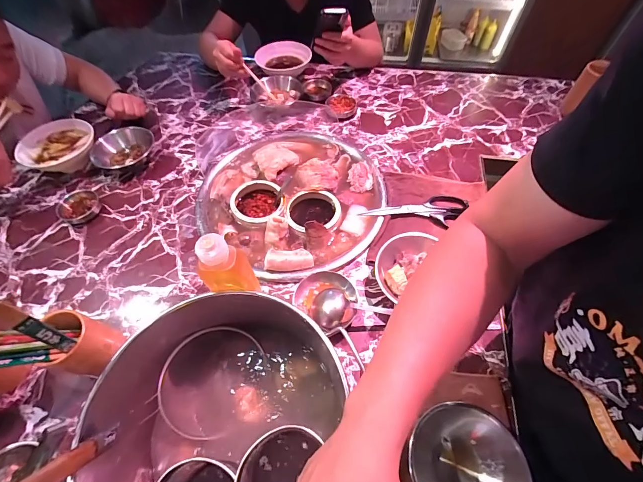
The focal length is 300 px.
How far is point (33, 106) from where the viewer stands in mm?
843

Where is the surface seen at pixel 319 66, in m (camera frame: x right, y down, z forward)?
(-0.008, -0.588, 1.023)

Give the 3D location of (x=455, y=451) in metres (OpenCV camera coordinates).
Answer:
(0.202, 0.318, 0.459)

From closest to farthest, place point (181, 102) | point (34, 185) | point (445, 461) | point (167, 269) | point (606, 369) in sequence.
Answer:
point (606, 369) → point (445, 461) → point (167, 269) → point (34, 185) → point (181, 102)

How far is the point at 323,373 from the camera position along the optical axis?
58.8 centimetres

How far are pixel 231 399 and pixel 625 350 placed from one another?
556mm

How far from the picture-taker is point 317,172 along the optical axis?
73.0 centimetres

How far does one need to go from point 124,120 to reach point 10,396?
25.87 inches

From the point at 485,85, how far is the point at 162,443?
50.11 inches

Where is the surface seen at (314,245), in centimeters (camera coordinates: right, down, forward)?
(-1.5, 1.0, 64.1)

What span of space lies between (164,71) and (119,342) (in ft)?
2.967

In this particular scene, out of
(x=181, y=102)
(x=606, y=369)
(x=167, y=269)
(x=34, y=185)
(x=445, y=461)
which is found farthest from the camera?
(x=181, y=102)

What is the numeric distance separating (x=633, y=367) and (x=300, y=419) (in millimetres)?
483

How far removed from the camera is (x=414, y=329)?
0.292 metres

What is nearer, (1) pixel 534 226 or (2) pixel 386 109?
(1) pixel 534 226

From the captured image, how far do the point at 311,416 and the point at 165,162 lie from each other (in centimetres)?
69.9

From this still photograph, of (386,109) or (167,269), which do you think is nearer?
(167,269)

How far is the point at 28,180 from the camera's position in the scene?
2.510ft

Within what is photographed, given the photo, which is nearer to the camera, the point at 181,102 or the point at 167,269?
the point at 167,269

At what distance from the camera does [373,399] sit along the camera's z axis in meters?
0.256

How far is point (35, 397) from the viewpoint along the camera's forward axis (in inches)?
19.80

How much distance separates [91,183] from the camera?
0.757m

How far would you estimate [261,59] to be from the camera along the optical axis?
977 millimetres
